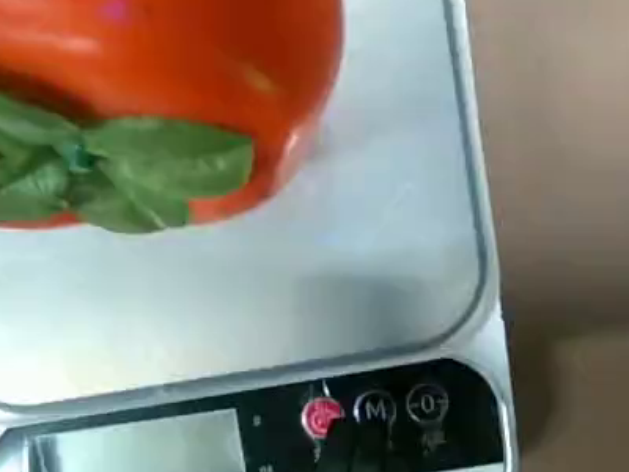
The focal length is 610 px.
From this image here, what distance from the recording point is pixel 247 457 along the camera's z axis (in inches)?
6.80

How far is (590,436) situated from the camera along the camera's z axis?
0.18m

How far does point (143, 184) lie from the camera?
103mm

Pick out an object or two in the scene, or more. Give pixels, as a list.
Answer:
- button [323, 417]

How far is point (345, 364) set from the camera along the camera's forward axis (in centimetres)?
15.6

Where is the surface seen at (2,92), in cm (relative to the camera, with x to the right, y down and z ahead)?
(-3.8, -1.8, 8.0)

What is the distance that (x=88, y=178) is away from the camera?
0.10 m

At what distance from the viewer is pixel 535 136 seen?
18.0 cm

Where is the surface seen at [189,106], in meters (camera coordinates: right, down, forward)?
(-0.017, -0.018, 0.086)

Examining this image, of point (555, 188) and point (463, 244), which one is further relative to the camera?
point (555, 188)

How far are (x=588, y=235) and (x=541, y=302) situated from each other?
26mm

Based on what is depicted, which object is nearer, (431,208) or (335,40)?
(335,40)

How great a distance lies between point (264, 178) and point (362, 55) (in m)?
0.06

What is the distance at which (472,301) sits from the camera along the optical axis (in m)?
0.15

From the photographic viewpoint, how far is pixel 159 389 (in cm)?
15.9

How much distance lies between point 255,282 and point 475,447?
78 mm

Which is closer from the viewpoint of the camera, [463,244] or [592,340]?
[463,244]

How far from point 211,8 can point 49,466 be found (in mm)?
147
